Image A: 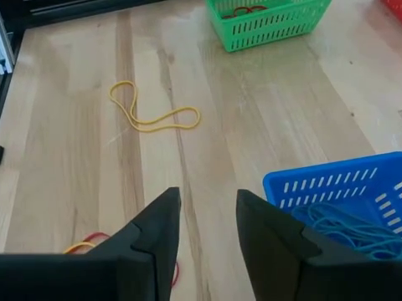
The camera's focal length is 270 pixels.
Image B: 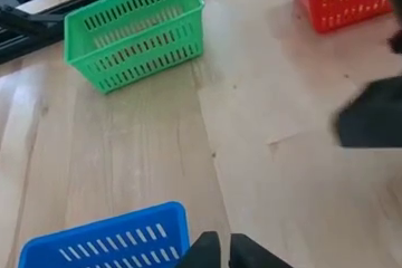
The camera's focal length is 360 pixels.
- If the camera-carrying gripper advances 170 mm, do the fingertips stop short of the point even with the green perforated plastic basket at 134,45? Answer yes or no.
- yes
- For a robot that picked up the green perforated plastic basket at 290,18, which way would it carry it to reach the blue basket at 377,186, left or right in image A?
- right
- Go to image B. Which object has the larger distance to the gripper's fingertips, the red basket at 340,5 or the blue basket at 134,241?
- the red basket
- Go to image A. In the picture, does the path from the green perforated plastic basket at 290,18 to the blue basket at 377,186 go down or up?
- down
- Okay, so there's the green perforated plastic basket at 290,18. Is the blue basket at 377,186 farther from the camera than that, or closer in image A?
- closer
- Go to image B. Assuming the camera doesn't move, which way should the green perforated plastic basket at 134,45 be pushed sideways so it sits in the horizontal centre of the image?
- right
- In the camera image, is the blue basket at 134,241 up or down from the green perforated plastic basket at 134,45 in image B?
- down
